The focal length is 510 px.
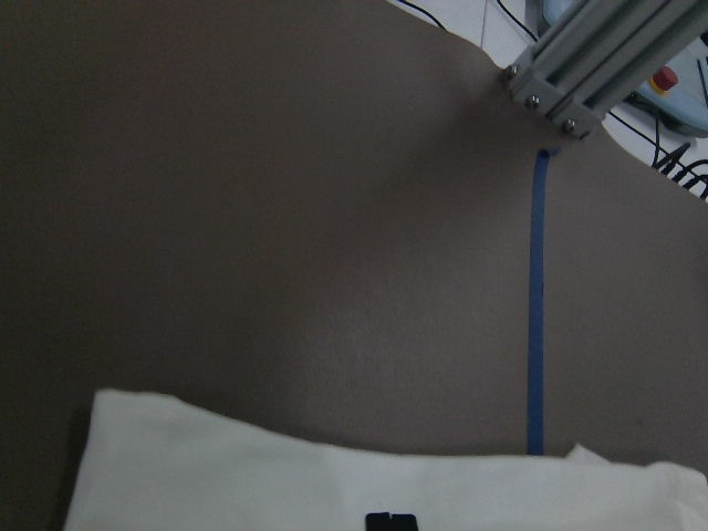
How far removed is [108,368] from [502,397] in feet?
0.574

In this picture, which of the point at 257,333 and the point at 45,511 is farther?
the point at 257,333

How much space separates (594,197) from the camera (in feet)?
1.171

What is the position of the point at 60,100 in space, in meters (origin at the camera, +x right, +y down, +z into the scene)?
(-0.124, -0.071, 0.216)

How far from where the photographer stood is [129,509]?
164mm

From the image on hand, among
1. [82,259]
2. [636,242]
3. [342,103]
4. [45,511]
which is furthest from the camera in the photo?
[636,242]

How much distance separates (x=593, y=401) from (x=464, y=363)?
84 millimetres

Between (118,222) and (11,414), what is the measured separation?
0.257ft

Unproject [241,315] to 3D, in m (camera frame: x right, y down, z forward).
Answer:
(-0.046, 0.019, 0.210)

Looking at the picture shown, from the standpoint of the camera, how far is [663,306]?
1.111ft

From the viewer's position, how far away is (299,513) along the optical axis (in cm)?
18.7

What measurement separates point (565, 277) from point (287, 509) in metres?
0.211

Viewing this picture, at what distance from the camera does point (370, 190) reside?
10.61 inches

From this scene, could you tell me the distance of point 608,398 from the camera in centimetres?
28.1

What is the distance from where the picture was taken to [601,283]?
0.320 m

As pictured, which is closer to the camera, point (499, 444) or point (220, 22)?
point (499, 444)

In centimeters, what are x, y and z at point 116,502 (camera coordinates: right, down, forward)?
(-7.6, 7.5, 16.4)

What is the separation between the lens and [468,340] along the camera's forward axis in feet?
0.839

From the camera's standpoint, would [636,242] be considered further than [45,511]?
Yes

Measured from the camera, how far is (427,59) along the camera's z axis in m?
0.339

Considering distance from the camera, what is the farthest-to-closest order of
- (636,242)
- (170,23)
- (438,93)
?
(636,242) → (438,93) → (170,23)

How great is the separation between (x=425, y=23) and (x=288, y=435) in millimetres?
290

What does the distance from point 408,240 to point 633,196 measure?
21.3 cm
